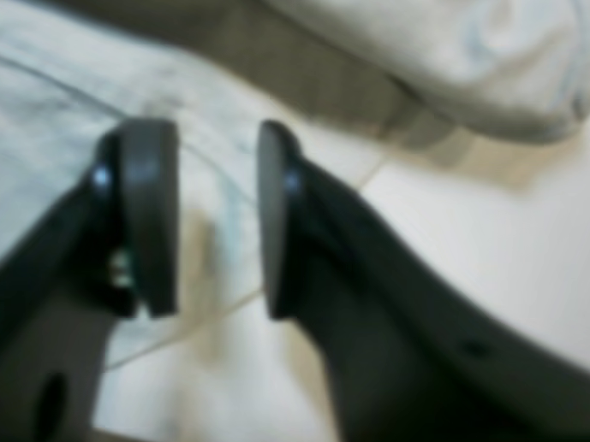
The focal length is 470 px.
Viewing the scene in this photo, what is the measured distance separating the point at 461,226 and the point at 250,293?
8.1cm

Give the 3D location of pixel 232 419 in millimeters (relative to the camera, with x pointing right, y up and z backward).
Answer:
(-24, -72, -175)

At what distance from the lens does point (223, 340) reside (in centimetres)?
16.5

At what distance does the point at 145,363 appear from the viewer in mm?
158

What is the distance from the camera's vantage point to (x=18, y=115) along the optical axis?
4.82 inches

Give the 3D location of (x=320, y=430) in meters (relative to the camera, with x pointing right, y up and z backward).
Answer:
(0.008, -0.079, -0.188)

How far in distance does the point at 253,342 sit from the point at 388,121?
9.0 centimetres

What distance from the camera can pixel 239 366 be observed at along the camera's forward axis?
170 mm

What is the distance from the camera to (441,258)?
0.607 ft

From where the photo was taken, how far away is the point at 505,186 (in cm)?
18.5

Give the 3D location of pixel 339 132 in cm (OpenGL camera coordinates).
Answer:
(1.4, 3.0, -16.0)

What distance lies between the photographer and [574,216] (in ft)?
0.657

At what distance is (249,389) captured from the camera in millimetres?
174

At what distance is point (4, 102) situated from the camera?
12.1 cm

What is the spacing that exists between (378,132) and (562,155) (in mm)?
74
